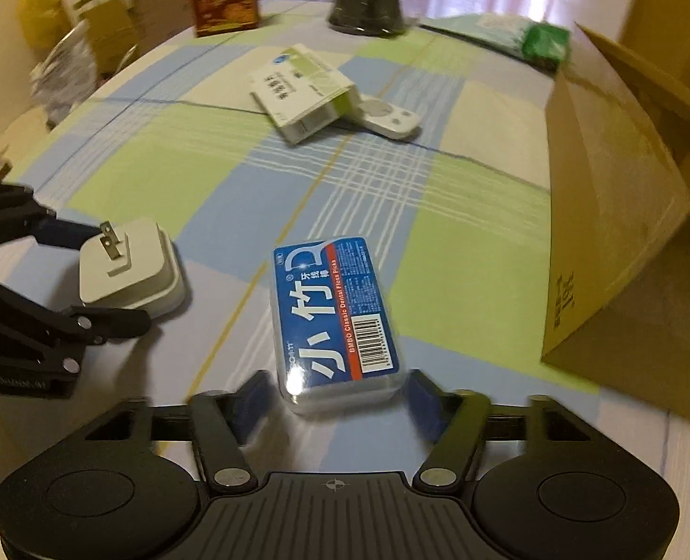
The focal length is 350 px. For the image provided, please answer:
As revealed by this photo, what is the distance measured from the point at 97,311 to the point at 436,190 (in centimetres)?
23.0

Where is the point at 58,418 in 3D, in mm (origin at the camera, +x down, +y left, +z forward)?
(81, 170, 145)

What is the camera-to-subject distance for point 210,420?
0.253 feet

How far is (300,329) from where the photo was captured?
0.496 ft

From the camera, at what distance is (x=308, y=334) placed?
0.492ft

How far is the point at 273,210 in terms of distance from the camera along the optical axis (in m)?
0.233

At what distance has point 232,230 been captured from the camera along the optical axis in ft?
0.727

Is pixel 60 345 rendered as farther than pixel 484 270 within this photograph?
No

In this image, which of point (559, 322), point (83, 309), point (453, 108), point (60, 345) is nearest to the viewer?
point (60, 345)

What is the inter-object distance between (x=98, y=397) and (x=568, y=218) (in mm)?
310

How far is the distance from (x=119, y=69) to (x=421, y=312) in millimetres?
1233

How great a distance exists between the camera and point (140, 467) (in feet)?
0.170

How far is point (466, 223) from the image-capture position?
23.2 centimetres

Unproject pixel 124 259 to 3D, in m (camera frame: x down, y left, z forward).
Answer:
(-0.012, 0.120, 0.165)

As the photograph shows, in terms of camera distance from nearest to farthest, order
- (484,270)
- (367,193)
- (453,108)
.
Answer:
(484,270) < (367,193) < (453,108)

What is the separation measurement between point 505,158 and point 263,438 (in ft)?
0.939

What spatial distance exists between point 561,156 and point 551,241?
0.082 m

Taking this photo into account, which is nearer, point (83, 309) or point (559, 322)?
point (83, 309)

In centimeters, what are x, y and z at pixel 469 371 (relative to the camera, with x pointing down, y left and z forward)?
(4.8, -6.6, 17.4)

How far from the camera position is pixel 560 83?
275 mm

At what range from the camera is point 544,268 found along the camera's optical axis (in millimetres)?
214

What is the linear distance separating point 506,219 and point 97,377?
0.290m

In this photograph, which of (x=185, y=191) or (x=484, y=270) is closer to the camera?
(x=484, y=270)
